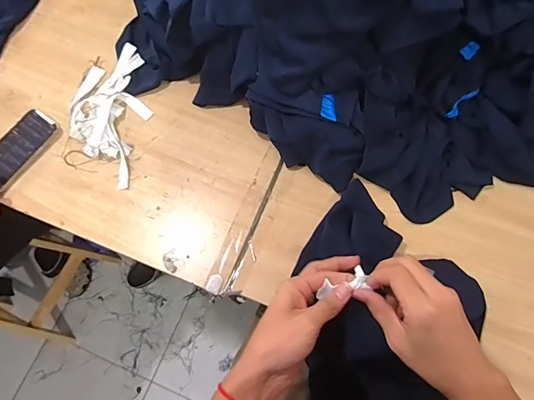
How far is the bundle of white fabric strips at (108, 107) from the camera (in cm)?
72.4
